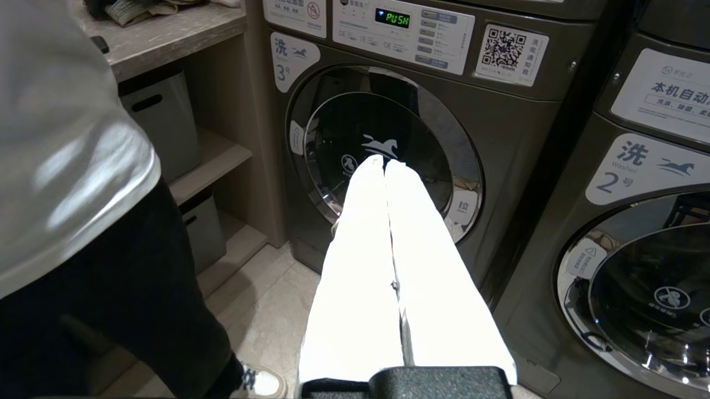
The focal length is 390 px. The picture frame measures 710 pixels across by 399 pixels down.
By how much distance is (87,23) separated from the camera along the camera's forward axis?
2.930 feet

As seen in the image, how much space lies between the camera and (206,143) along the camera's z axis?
4.257ft

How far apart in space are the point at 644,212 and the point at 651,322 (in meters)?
0.290

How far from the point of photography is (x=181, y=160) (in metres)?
1.135

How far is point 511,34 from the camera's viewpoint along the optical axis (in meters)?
0.650

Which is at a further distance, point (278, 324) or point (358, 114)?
point (278, 324)

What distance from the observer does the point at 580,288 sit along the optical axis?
85.7cm

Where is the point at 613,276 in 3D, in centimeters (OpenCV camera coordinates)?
(52.9, 15.7, 80.3)

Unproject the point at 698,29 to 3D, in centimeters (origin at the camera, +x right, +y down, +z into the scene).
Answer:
(45.4, -22.5, 52.2)

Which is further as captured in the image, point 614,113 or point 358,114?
point 358,114

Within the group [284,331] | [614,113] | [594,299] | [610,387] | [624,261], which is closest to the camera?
[614,113]

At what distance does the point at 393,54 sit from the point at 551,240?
1.698ft

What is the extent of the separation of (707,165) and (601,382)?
642mm

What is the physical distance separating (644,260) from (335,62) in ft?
2.434

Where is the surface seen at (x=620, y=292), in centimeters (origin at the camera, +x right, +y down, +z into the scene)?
(55.3, 19.5, 81.8)

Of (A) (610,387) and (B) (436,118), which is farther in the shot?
(A) (610,387)

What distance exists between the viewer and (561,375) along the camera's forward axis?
3.435ft

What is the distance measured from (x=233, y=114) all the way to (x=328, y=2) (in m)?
0.564

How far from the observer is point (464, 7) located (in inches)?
25.83

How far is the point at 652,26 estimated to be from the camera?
1.825 feet

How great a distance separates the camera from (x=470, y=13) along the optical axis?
659 mm

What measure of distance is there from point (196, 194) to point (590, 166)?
1.012m

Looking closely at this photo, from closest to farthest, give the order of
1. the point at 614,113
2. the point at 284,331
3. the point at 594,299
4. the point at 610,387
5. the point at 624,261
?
the point at 614,113 < the point at 624,261 < the point at 594,299 < the point at 610,387 < the point at 284,331
